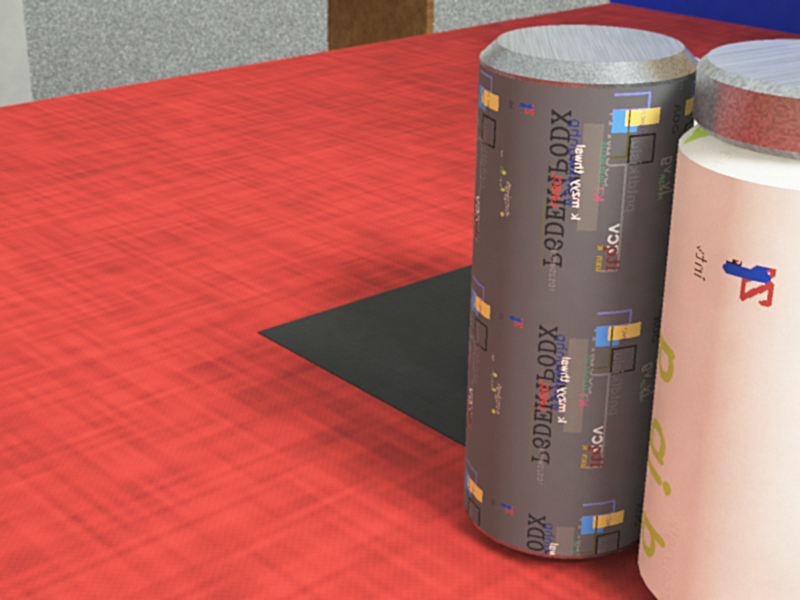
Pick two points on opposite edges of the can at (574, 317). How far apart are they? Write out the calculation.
Real span: about 13.9 cm
Edge pixels: (562, 562), (590, 25)
Apparent span = sqrt((590 - 562)^2 + (562 - 25)^2) = 538 px
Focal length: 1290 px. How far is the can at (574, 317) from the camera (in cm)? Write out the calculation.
Distance = focal length * real span / apparent span = 1290 * 13.9 / 538 = 33.3 cm
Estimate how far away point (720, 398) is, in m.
0.29
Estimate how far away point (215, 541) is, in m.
0.35
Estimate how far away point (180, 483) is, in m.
0.38
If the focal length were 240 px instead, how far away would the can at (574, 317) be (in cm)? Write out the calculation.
Distance = focal length * real span / apparent span = 240 * 13.9 / 538 = 6.2 cm
